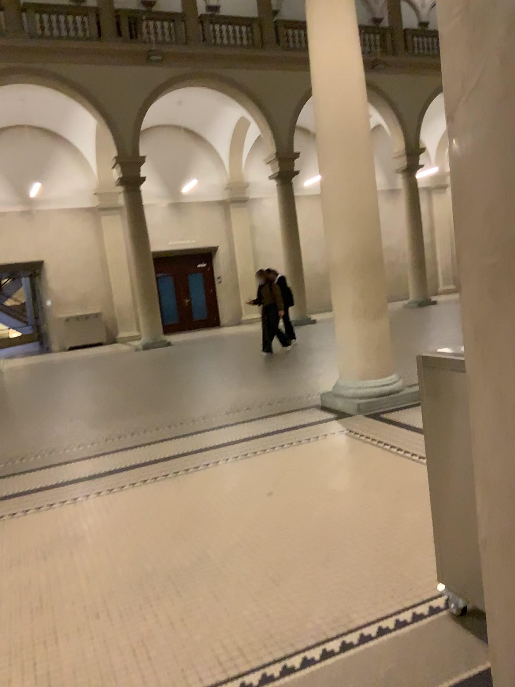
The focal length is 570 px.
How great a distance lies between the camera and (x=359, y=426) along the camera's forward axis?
4.93m

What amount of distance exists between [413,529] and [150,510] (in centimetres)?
163

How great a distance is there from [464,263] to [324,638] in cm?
153

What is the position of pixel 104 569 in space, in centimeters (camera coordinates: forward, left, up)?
(289, 77, -118)

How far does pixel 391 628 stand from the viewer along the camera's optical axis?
2.13 m

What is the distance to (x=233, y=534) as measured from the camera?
3135 millimetres

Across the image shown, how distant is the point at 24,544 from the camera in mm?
3307

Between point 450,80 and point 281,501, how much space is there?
2.75 metres

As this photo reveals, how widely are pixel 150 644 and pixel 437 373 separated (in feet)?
4.98

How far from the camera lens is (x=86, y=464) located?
4668mm

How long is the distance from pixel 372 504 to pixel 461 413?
2.00 m

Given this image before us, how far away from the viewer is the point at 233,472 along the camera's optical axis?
4168 mm

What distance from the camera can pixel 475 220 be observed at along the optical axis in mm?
1275

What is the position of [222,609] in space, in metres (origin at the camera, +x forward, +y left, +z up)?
(2.40, 0.14, -1.15)

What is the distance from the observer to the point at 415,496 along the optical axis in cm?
334

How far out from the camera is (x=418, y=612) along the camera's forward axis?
2.20m

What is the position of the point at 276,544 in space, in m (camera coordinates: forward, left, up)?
(2.95, -0.10, -1.08)

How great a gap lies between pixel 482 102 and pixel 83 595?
2570 mm
